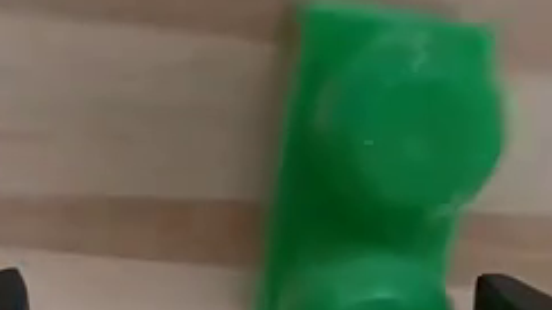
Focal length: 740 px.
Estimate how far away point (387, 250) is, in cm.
11.1
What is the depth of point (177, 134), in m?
0.14
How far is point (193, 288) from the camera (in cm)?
14.4
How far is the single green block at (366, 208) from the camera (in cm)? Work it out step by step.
True size ≈ 2.9 cm
Opposite edges: (271, 195), (457, 221)
Size in the image = √((457 - 271)² + (221 - 195)²) = 188 px
Depth = focal length · true size / size in the image = 740 · 2.9 / 188 = 11.4 cm
